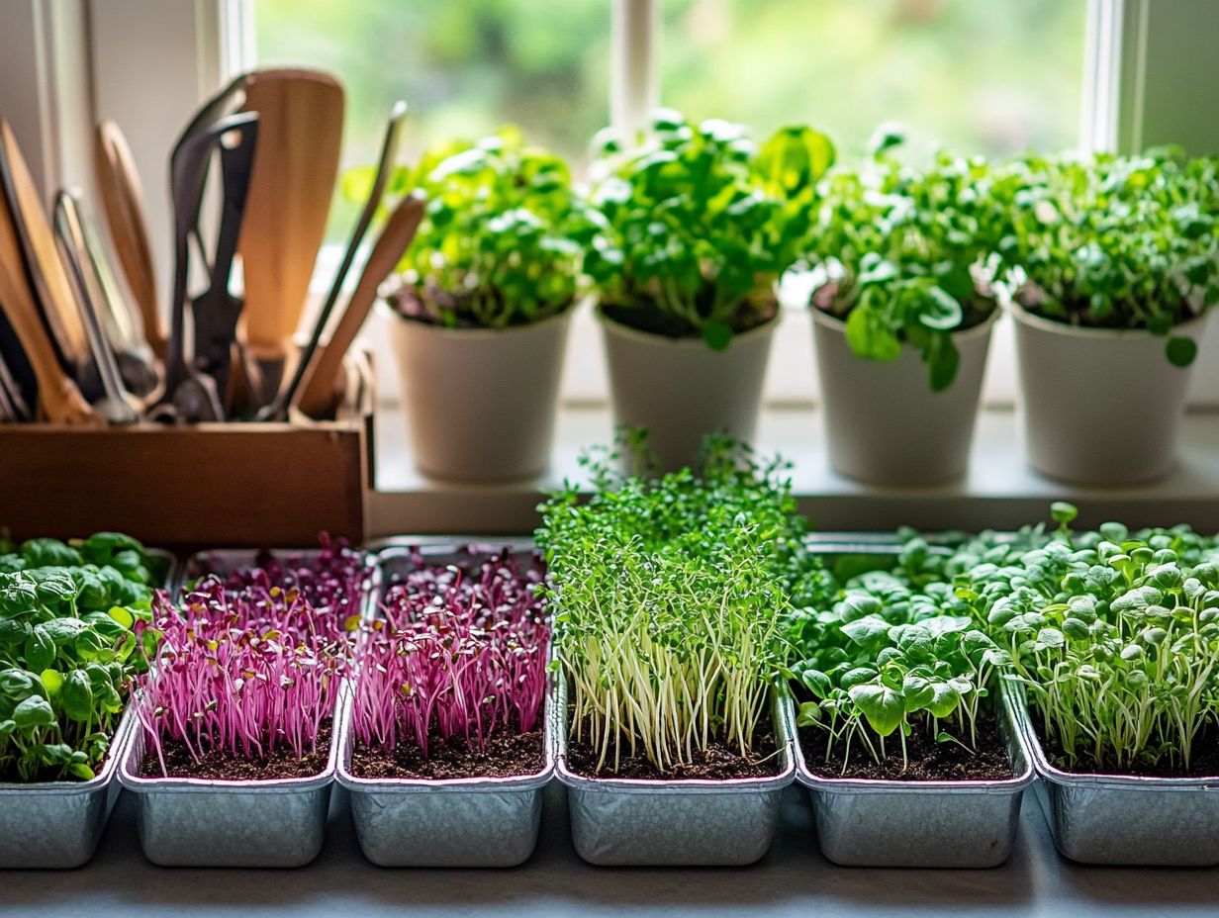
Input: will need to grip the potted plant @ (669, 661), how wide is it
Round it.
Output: about 0.1 m
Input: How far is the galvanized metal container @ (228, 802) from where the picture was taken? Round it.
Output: about 1.1 m
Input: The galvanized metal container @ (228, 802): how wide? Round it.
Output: about 0.1 m
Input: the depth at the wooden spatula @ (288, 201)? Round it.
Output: about 1.4 m
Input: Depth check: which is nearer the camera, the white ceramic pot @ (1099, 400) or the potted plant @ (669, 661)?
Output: the potted plant
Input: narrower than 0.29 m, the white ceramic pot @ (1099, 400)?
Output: yes
